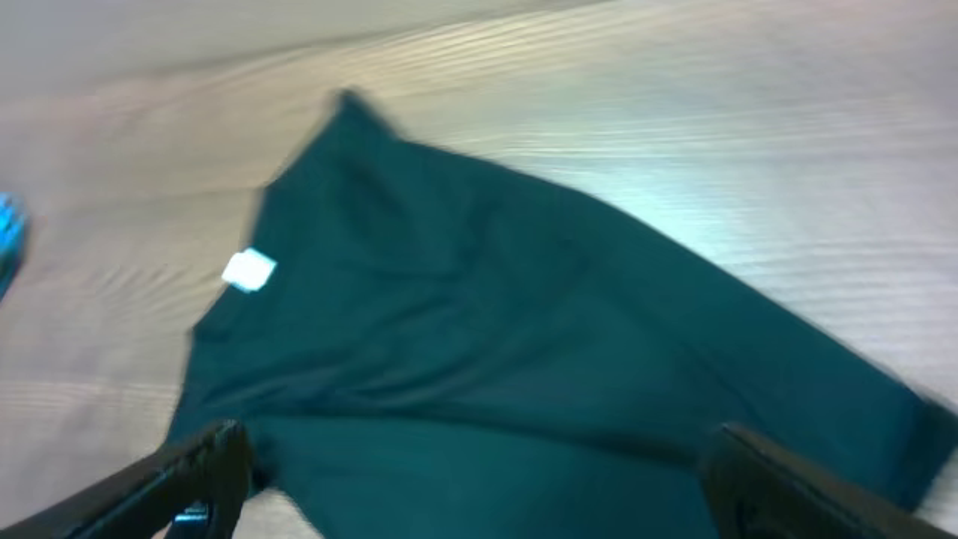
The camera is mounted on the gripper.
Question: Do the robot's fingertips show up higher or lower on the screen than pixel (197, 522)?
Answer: higher

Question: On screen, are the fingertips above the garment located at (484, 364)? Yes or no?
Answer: no

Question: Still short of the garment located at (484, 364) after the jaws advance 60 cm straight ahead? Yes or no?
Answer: no

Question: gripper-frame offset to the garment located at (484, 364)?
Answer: right by 0.6 cm; down by 17.9 cm; forward by 27.4 cm

